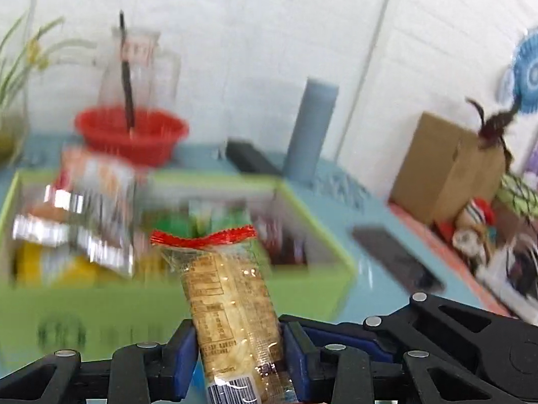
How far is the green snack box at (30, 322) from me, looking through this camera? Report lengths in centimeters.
~21.5 cm
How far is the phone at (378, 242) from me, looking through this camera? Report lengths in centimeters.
~53.5 cm
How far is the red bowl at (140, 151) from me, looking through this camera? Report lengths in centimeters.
~52.6 cm
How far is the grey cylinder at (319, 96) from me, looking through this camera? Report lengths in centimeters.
~59.5 cm
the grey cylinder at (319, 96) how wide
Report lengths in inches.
~2.2 in
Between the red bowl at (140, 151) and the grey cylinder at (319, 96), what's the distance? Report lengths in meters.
~0.308 m
